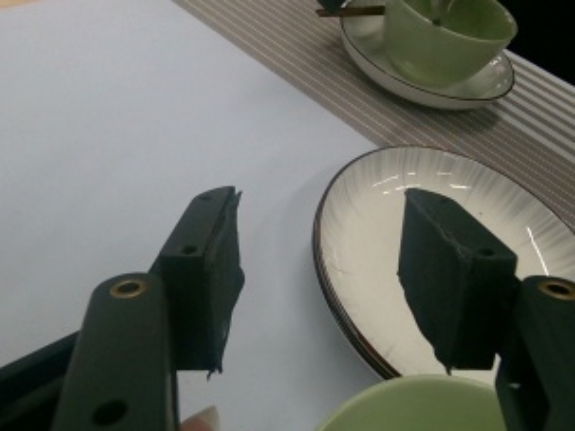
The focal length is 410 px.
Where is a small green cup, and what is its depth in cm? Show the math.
Pixel: (437, 52)
Opposite edges: (384, 43), (509, 43)
Apparent span = 509 − 384 = 125 px
True span ≈ 10.6 cm
Depth = focal length × true span / apparent span = 410 × 10.6 / 125 = 34.8 cm
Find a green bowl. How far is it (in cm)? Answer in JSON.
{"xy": [420, 414], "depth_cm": 13.9}
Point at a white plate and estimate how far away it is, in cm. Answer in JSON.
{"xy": [359, 213], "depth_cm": 26.1}
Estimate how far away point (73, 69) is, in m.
0.31
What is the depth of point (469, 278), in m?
0.08
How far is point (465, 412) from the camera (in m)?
0.14
